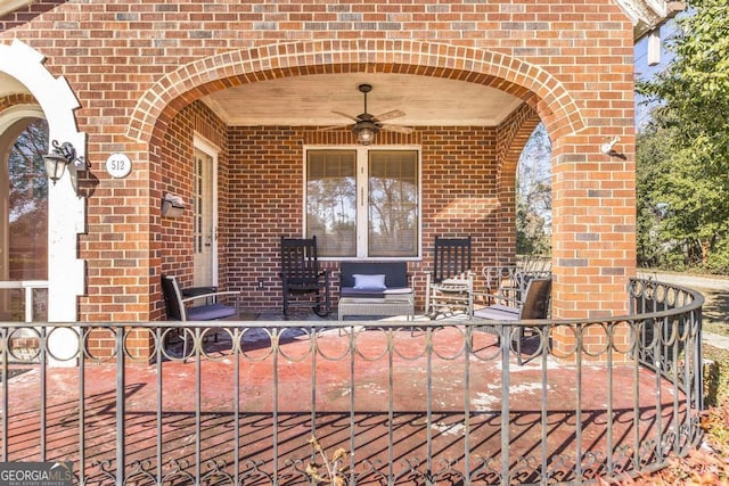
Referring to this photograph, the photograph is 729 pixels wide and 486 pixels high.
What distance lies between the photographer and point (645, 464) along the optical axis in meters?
2.19

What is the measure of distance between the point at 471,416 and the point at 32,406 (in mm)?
2921

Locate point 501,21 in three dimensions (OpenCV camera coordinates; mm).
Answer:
(1235, -1998, 3818)

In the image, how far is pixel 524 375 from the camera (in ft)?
11.3

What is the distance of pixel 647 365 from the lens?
371cm

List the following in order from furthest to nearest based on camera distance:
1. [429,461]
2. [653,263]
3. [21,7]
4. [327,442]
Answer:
[653,263]
[21,7]
[327,442]
[429,461]

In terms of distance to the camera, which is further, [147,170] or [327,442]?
[147,170]

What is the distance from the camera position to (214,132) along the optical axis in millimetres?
6004

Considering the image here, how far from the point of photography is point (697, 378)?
250cm

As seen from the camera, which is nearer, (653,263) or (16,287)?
(16,287)

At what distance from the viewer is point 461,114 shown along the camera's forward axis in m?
6.40

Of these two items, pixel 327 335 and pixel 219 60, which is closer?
pixel 219 60

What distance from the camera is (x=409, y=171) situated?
6844 millimetres

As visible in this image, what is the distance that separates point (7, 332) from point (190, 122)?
3712 millimetres

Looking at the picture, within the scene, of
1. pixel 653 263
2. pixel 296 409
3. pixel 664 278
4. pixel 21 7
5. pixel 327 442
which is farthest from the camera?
pixel 653 263

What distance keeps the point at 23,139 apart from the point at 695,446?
20.9ft

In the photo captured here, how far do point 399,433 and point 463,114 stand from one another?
5.15 metres

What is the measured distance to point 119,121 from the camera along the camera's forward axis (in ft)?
12.3

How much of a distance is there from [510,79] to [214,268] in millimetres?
4593

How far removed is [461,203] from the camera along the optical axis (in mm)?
6758

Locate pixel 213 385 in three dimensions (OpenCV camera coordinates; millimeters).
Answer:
(-1158, 1092, 3256)

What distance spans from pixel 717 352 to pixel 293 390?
5004 millimetres

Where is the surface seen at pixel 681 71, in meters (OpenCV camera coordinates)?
(3.23, -1.75, 4.32)
